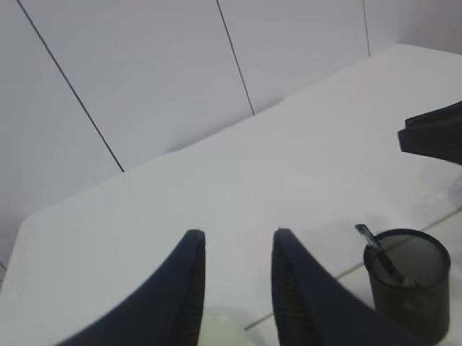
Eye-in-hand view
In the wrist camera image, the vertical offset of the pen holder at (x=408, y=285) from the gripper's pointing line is 19.3 cm down.
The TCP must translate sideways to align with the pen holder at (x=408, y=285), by 18.8 cm to the right.
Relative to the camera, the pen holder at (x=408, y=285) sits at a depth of 39.0 cm.
